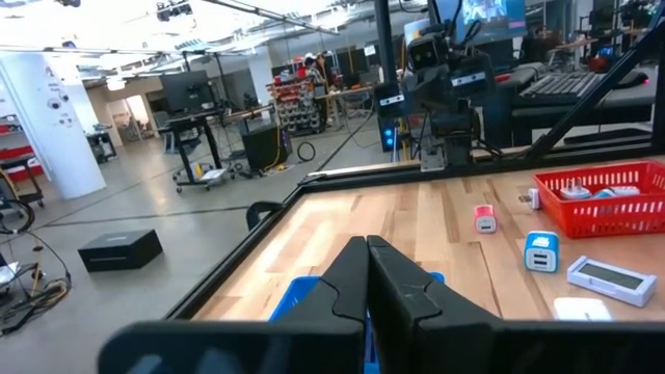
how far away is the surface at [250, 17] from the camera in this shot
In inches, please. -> about 187.6 inches
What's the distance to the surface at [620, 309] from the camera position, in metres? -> about 0.306 metres
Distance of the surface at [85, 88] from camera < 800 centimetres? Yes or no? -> yes
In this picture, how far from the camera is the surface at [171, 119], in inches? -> about 141.1 inches
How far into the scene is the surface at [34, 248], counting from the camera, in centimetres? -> about 315.5 centimetres
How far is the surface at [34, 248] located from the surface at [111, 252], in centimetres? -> about 126.7 centimetres
